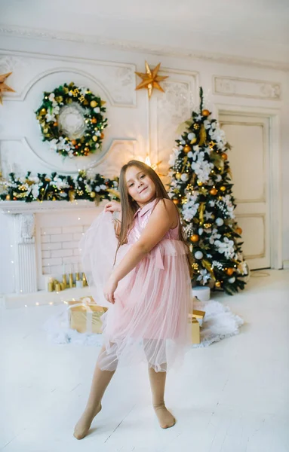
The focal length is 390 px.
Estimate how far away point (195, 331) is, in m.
2.796
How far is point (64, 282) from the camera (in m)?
4.348
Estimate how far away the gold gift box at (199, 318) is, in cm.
297.0
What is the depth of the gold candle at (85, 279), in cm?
436.7
